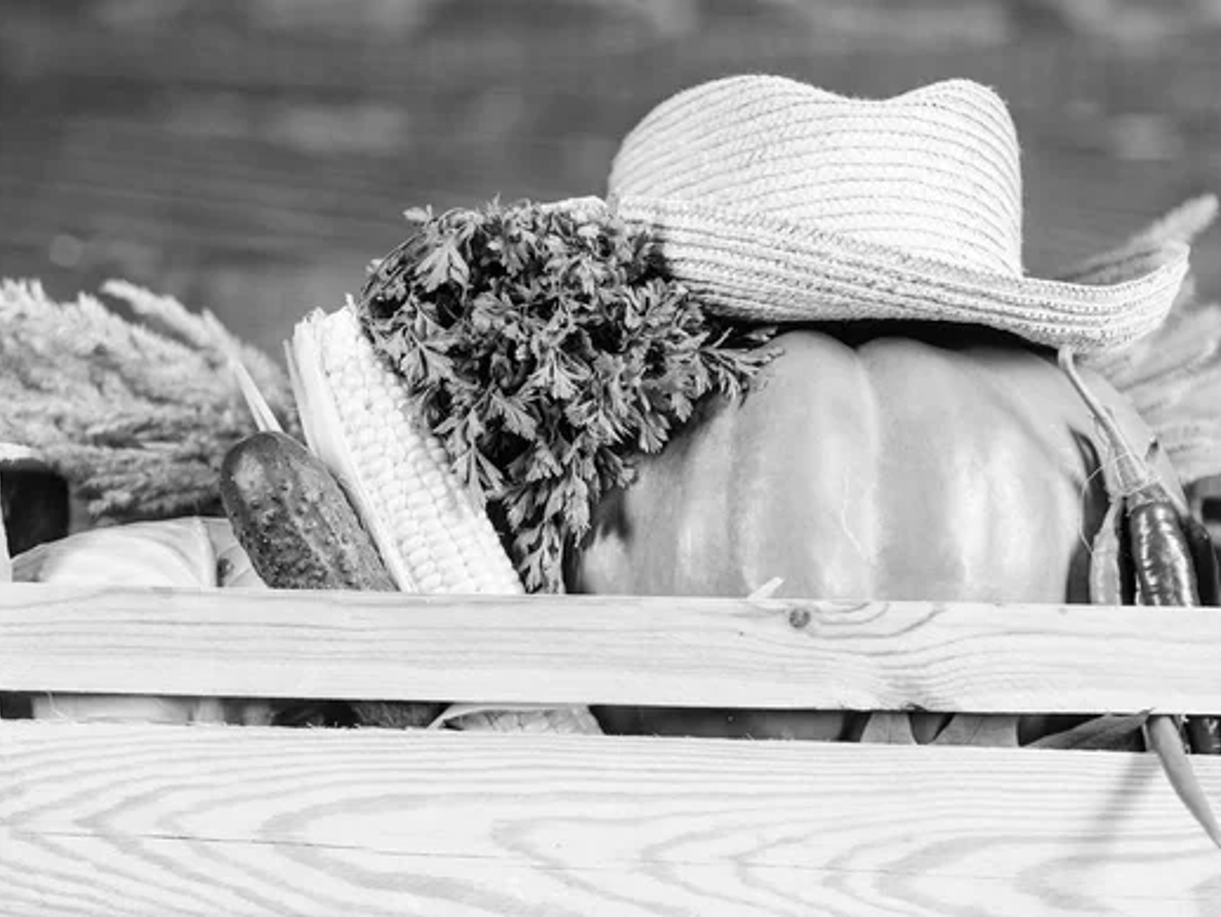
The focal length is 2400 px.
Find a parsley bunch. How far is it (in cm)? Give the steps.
Position in the image: (545, 361)
Endpoints: (408, 215), (654, 451)
Apparent size = √((654 − 408)² + (451 − 215)²) = 341 px
Physical size ≈ 13.9 cm
Depth = focal length × physical size / apparent size = 2400 × 13.9 / 341 = 97.8 cm
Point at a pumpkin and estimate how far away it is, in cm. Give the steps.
Position in the image: (863, 493)
Endpoints: (571, 578), (1132, 413)
Apparent size = √((1132 − 571)² + (578 − 413)²) = 585 px
Physical size ≈ 23.7 cm
Depth = focal length × physical size / apparent size = 2400 × 23.7 / 585 = 97.2 cm
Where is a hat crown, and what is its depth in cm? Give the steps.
Position in the image: (842, 166)
Endpoints: (625, 137), (1021, 189)
Apparent size = √((1021 − 625)² + (189 − 137)²) = 399 px
Physical size ≈ 17.5 cm
Depth = focal length × physical size / apparent size = 2400 × 17.5 / 399 = 105.3 cm
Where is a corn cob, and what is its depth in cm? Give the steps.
Position in the image: (401, 491)
Endpoints: (307, 317), (538, 731)
Apparent size = √((538 − 307)² + (731 − 317)²) = 474 px
Physical size ≈ 19.5 cm
Depth = focal length × physical size / apparent size = 2400 × 19.5 / 474 = 98.7 cm
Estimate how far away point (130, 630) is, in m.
0.906
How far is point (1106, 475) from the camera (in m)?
0.988
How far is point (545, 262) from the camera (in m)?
0.974
